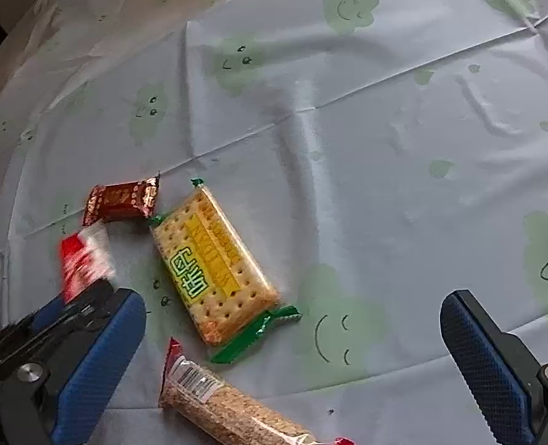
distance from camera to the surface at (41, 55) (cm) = 55.1
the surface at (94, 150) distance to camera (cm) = 32.4
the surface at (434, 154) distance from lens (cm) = 19.4
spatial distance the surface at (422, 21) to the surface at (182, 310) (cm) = 25.1
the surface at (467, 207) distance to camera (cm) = 17.8
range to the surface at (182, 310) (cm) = 22.9
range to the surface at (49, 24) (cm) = 63.5
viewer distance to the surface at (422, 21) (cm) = 22.2
